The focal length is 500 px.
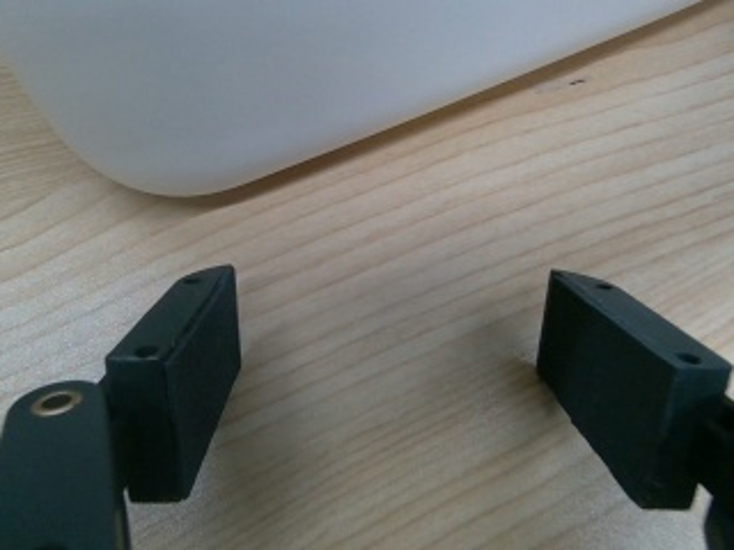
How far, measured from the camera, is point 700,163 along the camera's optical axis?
14.1 cm

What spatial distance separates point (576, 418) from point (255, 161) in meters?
0.09

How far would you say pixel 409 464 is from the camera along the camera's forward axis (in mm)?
99

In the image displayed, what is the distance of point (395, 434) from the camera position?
0.10 metres

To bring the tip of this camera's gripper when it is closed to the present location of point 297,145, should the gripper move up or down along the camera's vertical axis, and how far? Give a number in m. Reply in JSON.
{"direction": "up", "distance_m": 0.038}

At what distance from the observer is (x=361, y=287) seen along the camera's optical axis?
0.12 metres

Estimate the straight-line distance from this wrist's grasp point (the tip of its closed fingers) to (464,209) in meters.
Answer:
0.04

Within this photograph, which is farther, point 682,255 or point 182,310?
point 682,255

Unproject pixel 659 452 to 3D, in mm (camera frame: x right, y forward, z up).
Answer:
(36, 62, -22)

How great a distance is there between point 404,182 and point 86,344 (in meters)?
0.09

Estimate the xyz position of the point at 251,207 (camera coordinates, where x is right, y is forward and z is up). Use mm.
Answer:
(-30, 127, 17)

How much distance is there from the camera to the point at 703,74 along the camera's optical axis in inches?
6.27

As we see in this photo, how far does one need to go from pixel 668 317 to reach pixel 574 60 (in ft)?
0.29

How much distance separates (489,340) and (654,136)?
84mm

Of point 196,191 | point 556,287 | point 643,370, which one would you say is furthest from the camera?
point 196,191

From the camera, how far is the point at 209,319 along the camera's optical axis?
0.262 feet

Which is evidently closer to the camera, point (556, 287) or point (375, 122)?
point (556, 287)

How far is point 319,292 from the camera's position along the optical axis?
0.12m

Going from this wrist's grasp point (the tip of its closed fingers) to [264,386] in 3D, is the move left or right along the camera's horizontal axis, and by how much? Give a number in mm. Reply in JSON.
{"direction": "left", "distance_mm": 25}

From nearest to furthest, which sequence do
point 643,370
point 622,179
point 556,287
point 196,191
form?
1. point 643,370
2. point 556,287
3. point 196,191
4. point 622,179

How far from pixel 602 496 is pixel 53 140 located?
0.16m

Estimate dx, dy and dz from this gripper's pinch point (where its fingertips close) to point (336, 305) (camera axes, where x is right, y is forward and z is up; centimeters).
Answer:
(-1.1, 0.1, 0.0)

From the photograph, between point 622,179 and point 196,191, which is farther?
point 622,179

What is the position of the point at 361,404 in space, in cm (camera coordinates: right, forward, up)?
(-0.1, 10.4, -2.7)

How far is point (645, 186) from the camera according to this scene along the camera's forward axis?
0.14 m

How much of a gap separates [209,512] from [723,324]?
0.12 metres

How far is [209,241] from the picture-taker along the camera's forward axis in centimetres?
12.1
